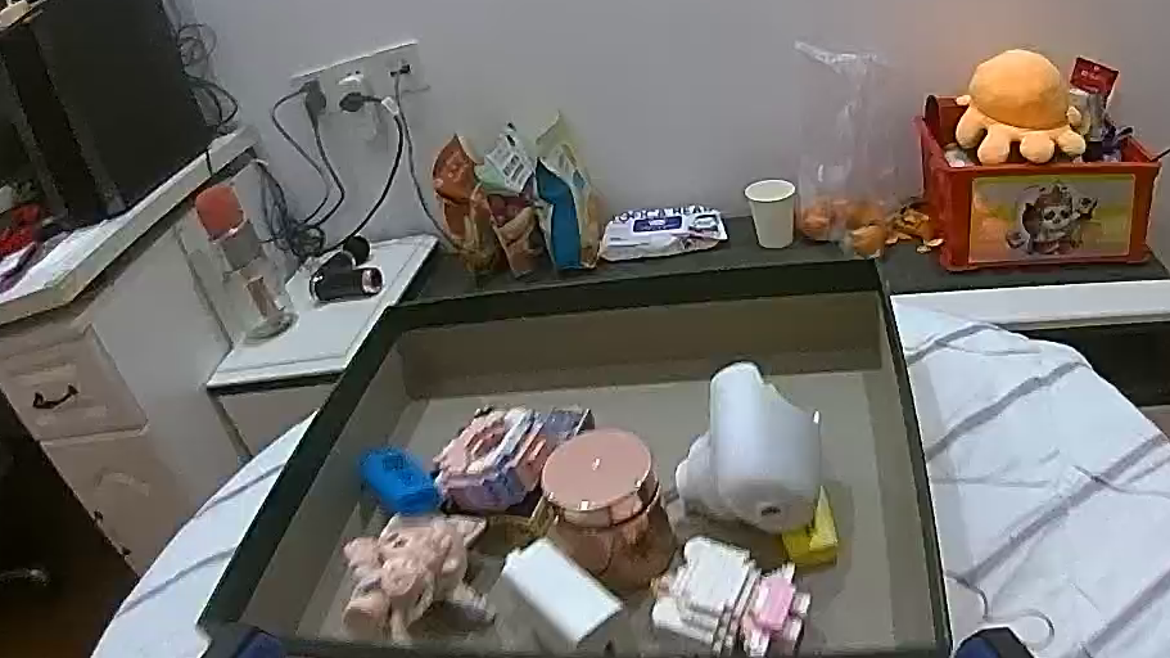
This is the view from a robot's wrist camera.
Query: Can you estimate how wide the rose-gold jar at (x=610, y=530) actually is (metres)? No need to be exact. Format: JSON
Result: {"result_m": 0.04}
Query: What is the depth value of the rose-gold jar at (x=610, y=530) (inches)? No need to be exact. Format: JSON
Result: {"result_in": 12}
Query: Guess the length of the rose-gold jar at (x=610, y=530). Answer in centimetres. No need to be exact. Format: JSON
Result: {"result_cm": 7}
